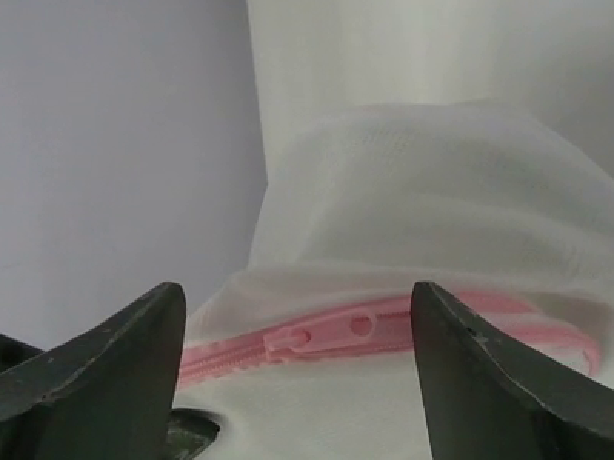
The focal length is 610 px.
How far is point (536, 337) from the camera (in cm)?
16.2
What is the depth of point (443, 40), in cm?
32.8
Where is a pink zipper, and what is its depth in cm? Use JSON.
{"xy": [371, 328], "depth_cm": 14.8}
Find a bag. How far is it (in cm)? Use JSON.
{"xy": [468, 197], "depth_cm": 17.5}
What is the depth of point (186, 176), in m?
0.777
